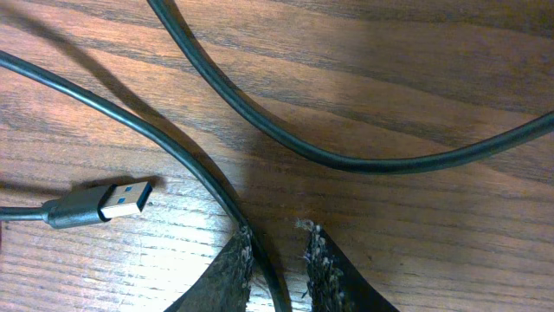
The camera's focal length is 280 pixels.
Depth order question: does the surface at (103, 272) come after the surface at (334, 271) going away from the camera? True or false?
True
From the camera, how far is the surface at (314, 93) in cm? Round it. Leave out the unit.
9
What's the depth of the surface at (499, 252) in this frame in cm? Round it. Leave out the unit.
9
